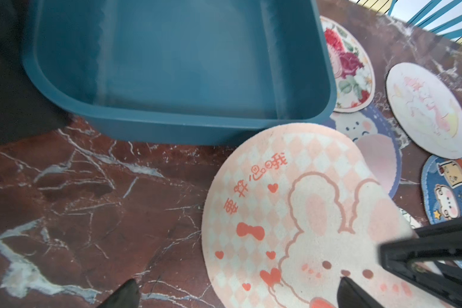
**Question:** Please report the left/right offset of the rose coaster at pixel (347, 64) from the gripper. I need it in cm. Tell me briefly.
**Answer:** 18 cm to the right or so.

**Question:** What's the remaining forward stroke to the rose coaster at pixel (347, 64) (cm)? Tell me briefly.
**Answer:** Approximately 30 cm.

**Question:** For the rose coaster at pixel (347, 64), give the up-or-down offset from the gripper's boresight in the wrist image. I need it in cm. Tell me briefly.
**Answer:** 9 cm up.

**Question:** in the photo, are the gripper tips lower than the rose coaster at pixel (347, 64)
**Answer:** Yes.

